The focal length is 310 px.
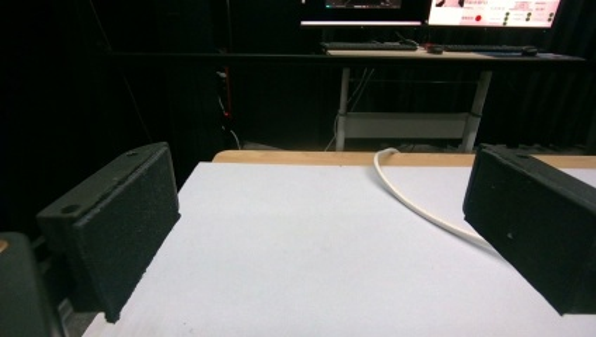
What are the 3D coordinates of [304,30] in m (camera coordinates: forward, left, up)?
(1.866, -0.048, 0.847)

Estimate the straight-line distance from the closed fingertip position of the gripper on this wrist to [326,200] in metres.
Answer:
0.25

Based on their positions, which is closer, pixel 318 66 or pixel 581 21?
pixel 318 66

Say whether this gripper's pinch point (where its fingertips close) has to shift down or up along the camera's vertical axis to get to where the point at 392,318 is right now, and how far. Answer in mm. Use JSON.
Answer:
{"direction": "down", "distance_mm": 99}

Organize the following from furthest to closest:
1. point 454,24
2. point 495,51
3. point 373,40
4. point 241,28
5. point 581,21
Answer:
point 581,21, point 241,28, point 373,40, point 454,24, point 495,51

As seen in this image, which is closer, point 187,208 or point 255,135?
point 187,208

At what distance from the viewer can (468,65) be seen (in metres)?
1.05

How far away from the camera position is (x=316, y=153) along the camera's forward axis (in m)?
0.53

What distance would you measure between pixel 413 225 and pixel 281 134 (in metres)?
1.92

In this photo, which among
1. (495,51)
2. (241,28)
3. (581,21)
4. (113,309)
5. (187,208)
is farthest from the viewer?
(581,21)

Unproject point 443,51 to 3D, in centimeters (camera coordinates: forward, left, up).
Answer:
(141.1, -68.5, 54.4)

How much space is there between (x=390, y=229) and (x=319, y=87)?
1.87 meters

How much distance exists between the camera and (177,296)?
0.22 meters

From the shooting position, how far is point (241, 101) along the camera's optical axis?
214.5cm

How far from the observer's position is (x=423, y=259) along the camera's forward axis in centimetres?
26.7

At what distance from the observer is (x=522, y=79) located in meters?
2.23

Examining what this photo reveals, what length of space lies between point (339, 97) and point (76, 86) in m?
1.52

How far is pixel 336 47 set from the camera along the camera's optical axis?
55.21 inches

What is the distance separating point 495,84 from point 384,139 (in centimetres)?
97.1

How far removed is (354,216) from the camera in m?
0.33

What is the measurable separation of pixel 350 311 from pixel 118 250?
189mm

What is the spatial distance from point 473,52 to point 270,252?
1467 mm

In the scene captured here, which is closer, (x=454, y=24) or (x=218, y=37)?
(x=454, y=24)

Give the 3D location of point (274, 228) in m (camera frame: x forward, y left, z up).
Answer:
(0.304, 0.022, -0.060)

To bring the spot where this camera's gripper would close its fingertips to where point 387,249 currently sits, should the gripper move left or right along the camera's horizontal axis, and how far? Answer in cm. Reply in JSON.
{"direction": "right", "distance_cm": 7.2}

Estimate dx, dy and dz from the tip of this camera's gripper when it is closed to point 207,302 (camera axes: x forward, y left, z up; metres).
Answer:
(0.107, 0.075, -0.091)

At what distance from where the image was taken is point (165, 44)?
1.22m
